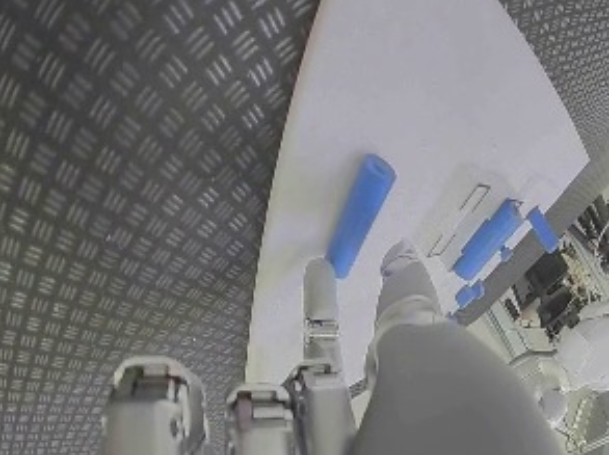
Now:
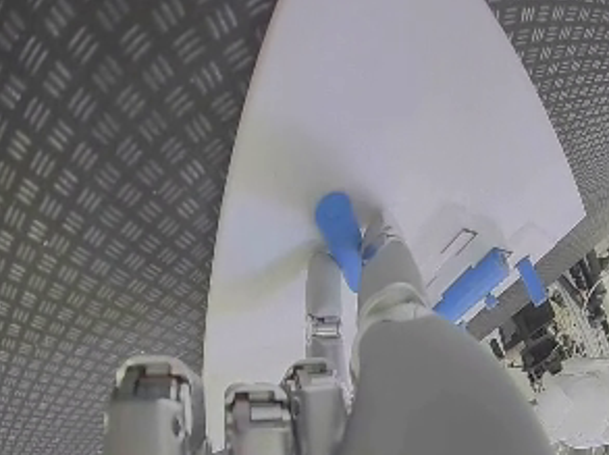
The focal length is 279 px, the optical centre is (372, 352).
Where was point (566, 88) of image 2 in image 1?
[558, 43]
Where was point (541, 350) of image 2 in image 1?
[557, 304]
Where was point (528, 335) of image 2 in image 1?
[544, 291]
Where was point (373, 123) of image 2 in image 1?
[398, 99]
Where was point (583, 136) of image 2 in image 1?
[578, 84]
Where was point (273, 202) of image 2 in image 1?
[316, 178]
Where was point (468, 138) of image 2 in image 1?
[477, 102]
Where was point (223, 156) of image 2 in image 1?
[273, 141]
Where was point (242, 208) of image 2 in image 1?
[290, 186]
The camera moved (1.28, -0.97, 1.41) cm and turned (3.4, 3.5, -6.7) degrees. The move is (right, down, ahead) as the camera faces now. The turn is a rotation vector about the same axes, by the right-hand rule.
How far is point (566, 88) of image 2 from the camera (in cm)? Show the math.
Match in image 1: (558, 43)
Lens distortion: too large to triangulate
Depth by eye ~ 9.8 cm
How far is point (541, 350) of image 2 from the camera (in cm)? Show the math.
Match in image 1: (557, 304)
Lens distortion: too large to triangulate
Depth by eye ~ 170.0 cm
